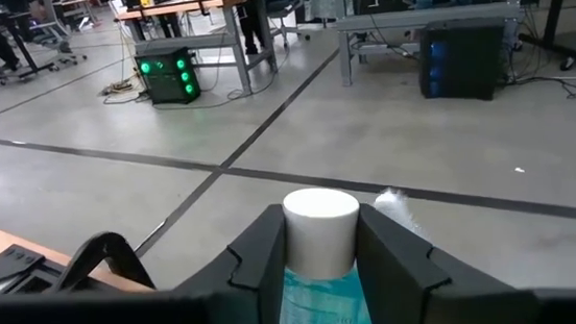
Question: Which is closer to where the photo was taken from, pixel 70,151 or the blue bottle @ 318,300? Format: JSON
Answer: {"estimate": "blue bottle @ 318,300"}

Question: Where along the depth axis is pixel 433,124, counting from the camera? (Unit: feet) Format: JSON
Answer: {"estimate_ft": 7}

Question: What distance separates the blue bottle @ 318,300 from pixel 210,99? (Unit: feet) Format: JSON
Answer: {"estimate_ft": 11}

